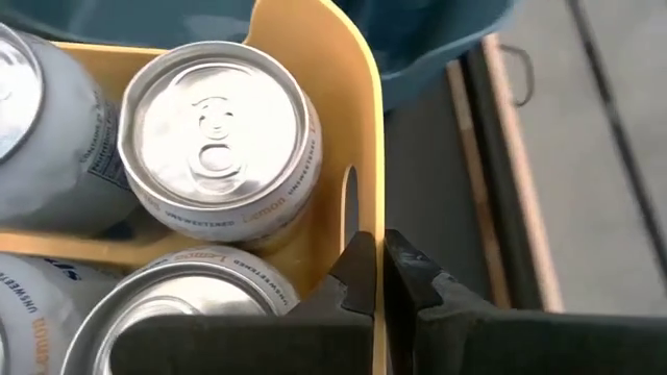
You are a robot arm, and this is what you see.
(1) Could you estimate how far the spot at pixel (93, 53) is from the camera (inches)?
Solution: In this image, the depth of the spot at pixel (93, 53) is roughly 6.0 inches.
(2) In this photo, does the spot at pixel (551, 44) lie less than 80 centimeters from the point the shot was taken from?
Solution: No.
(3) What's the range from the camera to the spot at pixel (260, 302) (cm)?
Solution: The range from the camera to the spot at pixel (260, 302) is 10.4 centimeters.
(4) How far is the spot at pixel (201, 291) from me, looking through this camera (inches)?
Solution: The spot at pixel (201, 291) has a depth from the camera of 4.0 inches.
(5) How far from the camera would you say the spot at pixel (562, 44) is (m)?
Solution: In camera coordinates, the spot at pixel (562, 44) has a depth of 1.551 meters.
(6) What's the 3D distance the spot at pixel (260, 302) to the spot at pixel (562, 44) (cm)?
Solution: Measured point to point, the spot at pixel (260, 302) and the spot at pixel (562, 44) are 193.2 centimeters apart.
